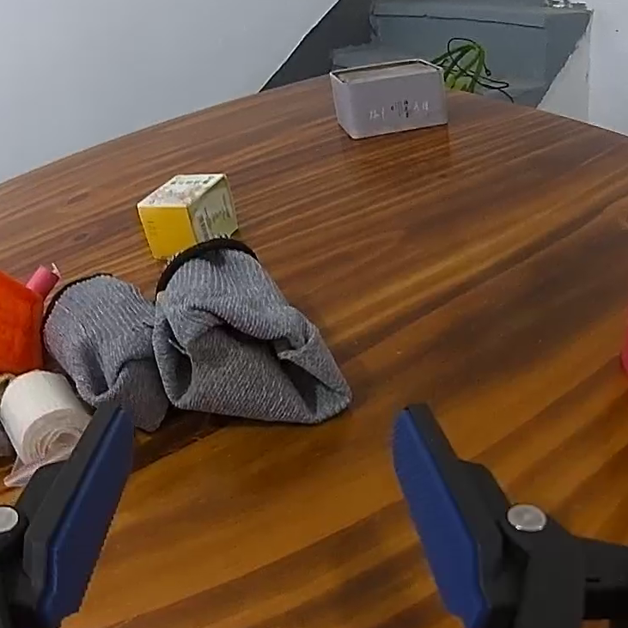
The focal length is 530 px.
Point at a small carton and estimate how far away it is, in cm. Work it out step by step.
Pixel: (186, 212)
Endpoints: (141, 230), (231, 194)
Size in pixels = sqrt((231 - 141)^2 + (230 - 194)^2) = 97 px
Actual size: about 6.8 cm
Distance from the camera = focal length * actual size / size in pixels = 530 * 6.8 / 97 = 37.2 cm
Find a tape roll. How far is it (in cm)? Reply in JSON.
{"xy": [40, 404], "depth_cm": 20.6}
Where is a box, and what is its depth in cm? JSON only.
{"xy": [388, 99], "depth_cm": 49.0}
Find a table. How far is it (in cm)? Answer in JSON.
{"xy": [444, 251], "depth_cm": 30.9}
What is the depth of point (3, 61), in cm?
154.8
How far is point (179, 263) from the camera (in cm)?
26.1
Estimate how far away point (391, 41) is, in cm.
185.5
